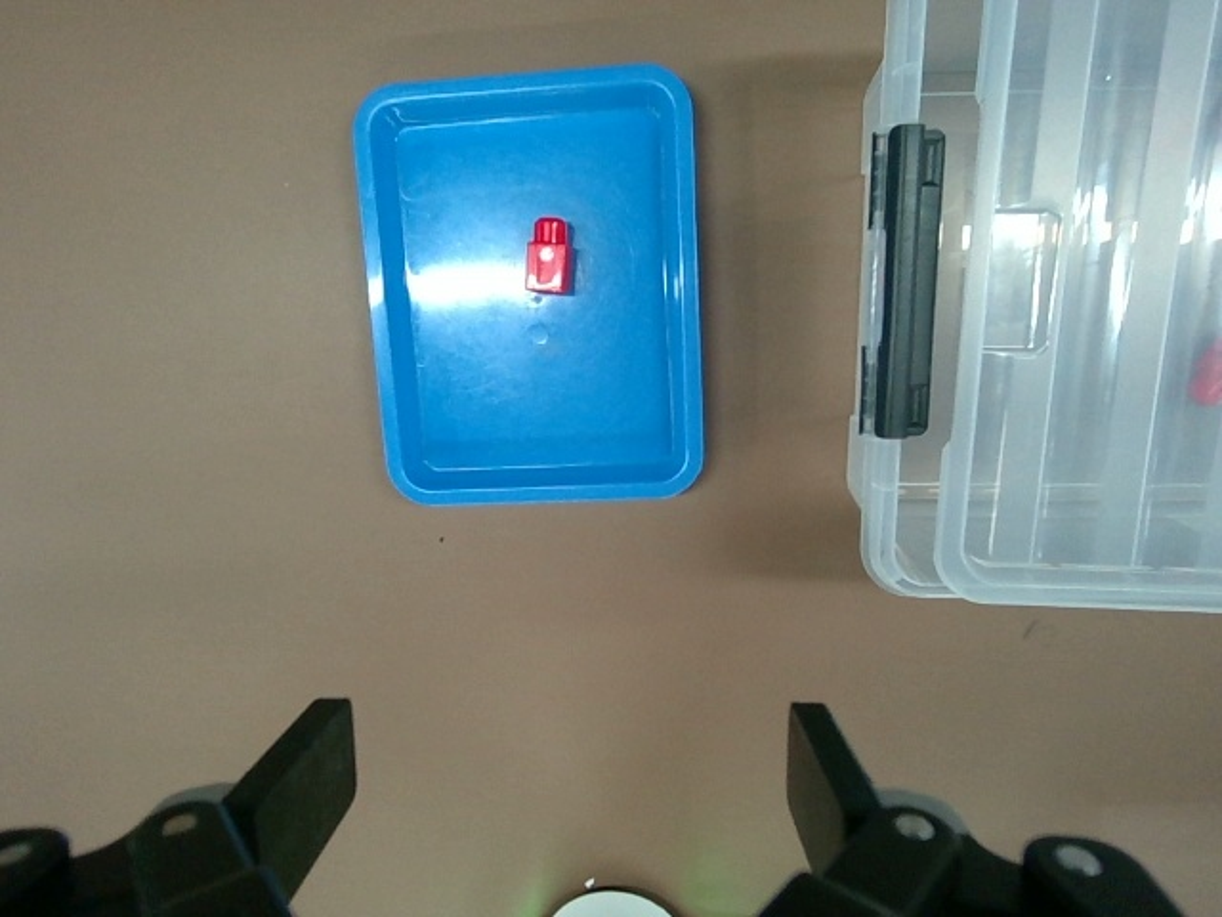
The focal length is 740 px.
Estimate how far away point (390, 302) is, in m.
0.603
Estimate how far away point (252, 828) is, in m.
0.113
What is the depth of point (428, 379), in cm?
63.1
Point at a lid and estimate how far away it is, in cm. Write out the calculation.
Position in the image: (527, 201)
Opposite edges: (520, 74), (540, 500)
Size in the image = √((540 - 520)² + (500 - 74)²) = 426 px
Physical size ≈ 32.9 cm
Depth = focal length × physical size / size in the image = 740 × 32.9 / 426 = 57.2 cm
